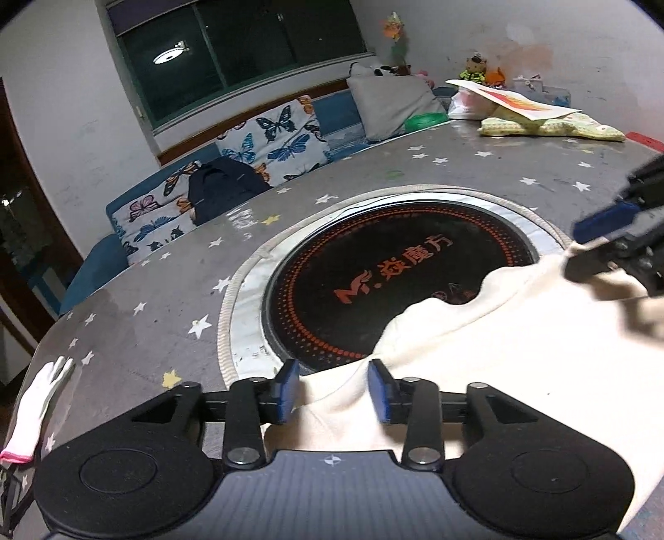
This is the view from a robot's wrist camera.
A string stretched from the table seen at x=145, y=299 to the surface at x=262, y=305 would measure 0.198 metres.
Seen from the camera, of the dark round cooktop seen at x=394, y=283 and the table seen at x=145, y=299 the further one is the table.
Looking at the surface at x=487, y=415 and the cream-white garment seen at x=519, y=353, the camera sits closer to the surface at x=487, y=415.
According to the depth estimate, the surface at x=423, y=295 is 0.220 metres from the camera.
